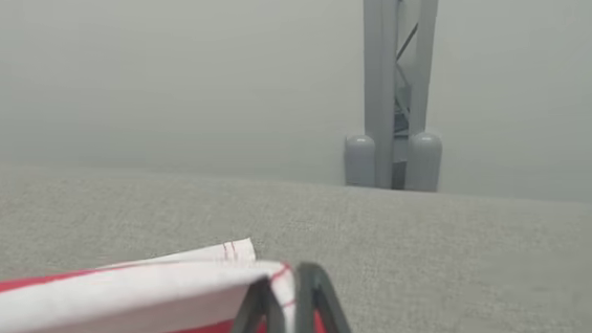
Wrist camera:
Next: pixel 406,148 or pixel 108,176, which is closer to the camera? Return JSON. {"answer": "pixel 108,176"}
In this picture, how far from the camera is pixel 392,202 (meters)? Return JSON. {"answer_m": 0.351}
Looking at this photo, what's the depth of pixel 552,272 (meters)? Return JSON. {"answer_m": 0.281}
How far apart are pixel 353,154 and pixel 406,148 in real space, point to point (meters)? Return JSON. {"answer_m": 0.066}
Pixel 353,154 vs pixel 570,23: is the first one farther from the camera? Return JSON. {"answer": true}
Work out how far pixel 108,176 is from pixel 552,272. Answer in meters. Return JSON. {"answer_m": 0.314}
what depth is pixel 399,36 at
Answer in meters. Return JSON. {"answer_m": 0.577}
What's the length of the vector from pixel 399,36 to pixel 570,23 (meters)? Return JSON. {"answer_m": 0.163}
